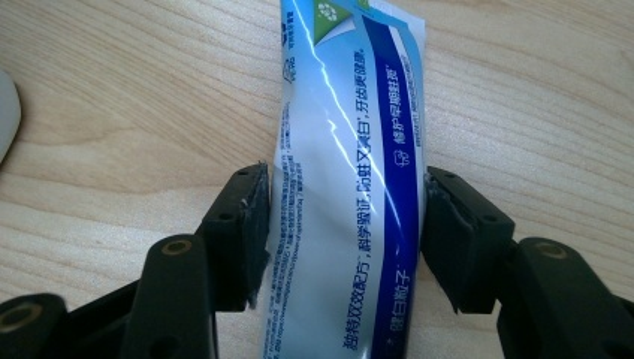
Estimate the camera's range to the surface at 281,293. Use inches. 3.3 in.
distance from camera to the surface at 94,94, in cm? 11.9 cm.
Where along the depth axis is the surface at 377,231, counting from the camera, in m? 0.082 m.
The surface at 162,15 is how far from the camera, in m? 0.120 m.
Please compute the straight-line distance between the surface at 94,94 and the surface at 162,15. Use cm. 3.9 cm.
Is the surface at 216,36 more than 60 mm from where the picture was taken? Yes.
